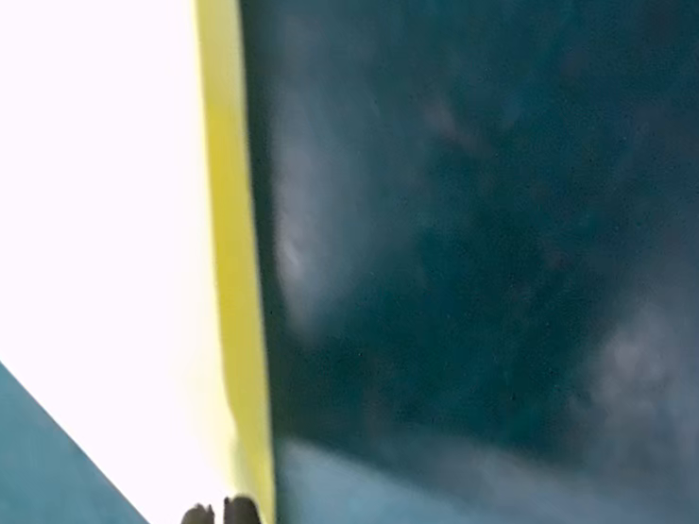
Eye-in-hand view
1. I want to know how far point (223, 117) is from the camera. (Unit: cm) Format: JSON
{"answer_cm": 9.6}
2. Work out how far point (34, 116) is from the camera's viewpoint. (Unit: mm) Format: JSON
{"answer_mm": 99}
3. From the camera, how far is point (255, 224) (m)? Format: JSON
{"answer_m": 0.102}
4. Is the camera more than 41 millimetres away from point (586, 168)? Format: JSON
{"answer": true}
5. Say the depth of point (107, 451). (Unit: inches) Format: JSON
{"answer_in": 5.0}
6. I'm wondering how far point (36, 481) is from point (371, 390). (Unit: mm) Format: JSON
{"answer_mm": 79}
